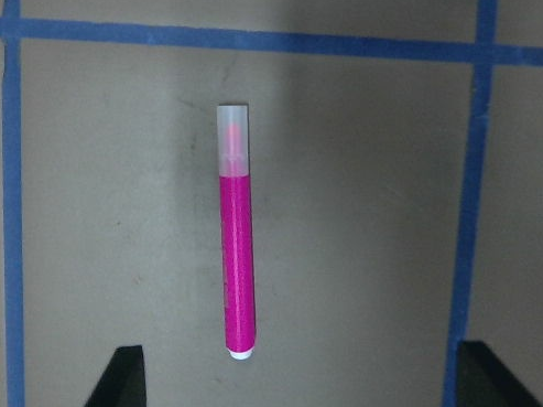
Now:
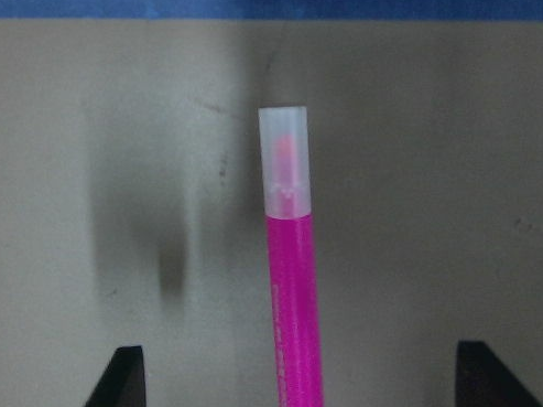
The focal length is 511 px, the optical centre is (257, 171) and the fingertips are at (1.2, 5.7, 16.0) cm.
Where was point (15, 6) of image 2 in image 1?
[65, 32]
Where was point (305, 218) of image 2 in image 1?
[244, 178]
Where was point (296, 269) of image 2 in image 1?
[237, 210]
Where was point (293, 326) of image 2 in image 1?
[233, 242]
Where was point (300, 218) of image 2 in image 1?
[240, 177]
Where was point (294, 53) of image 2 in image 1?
[242, 71]
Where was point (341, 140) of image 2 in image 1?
[268, 129]
